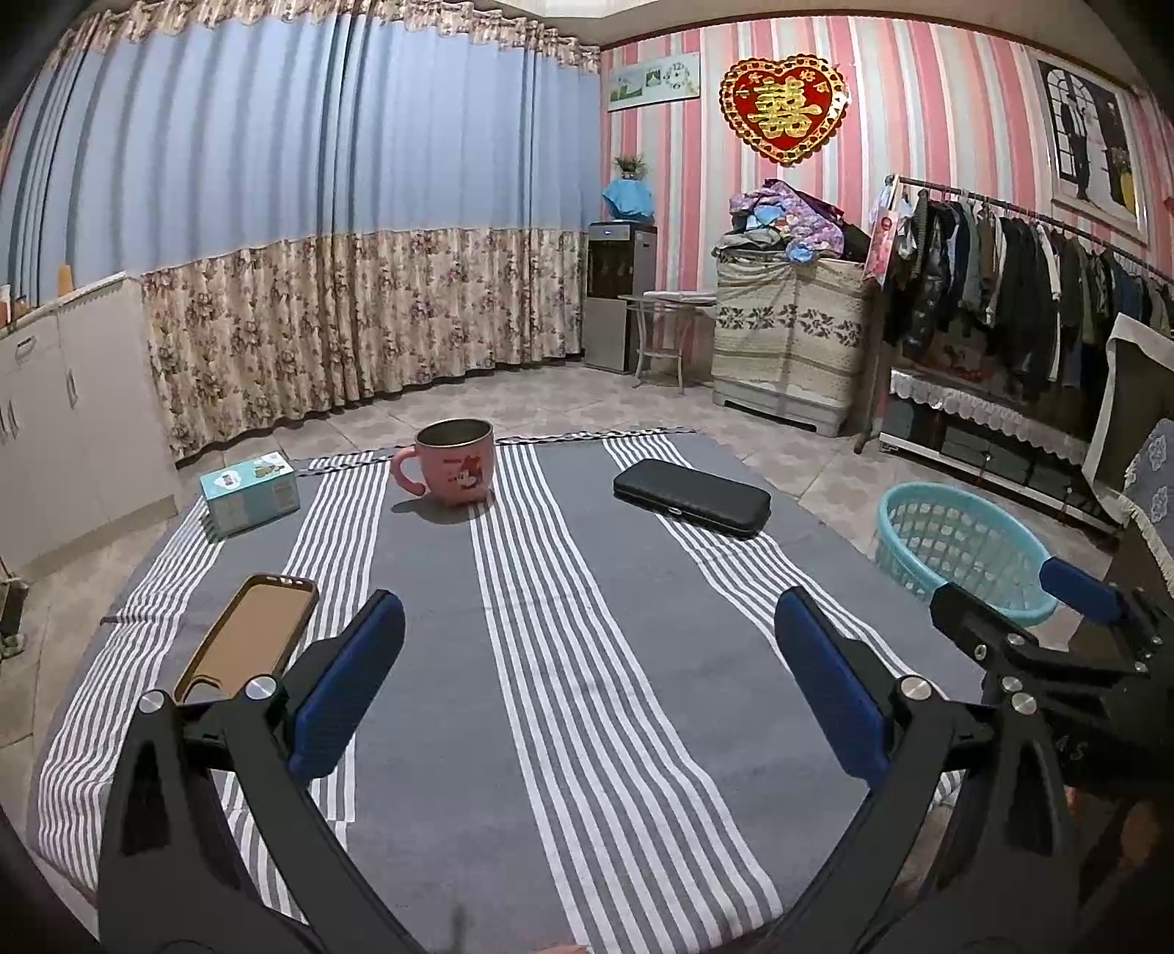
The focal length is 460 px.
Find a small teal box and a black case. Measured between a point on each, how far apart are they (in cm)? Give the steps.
Small teal box: at (250, 492), depth ≈ 36.8 cm
Black case: at (694, 497), depth ≈ 43.3 cm
Gap across the image ≈ 44.6 cm
Depth gap = 43.3 - 36.8 = 6.5 cm
Total distance = sqrt(gap across the image^2 + depth gap^2) = sqrt(44.6^2 + 6.5^2) = 45.1 cm
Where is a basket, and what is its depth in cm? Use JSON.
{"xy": [962, 544], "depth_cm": 43.2}
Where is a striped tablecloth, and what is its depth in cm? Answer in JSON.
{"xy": [558, 588], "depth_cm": 33.2}
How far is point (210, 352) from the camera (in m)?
1.547
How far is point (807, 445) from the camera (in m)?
1.896
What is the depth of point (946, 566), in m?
0.451
